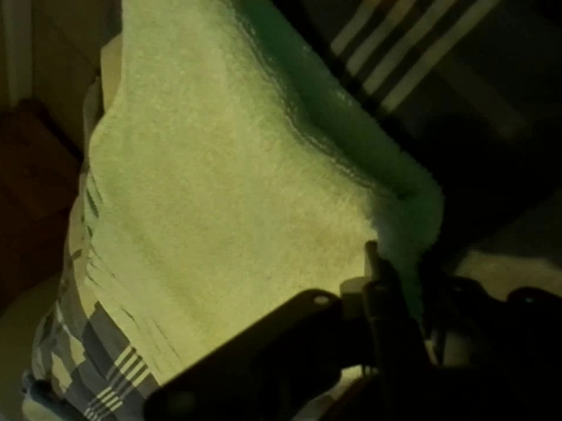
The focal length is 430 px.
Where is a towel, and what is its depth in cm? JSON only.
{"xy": [253, 177], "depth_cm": 19.5}
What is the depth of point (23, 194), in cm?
182.1
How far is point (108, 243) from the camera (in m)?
0.334
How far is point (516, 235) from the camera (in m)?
0.150
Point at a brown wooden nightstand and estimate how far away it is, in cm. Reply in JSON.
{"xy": [11, 168], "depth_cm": 185.1}
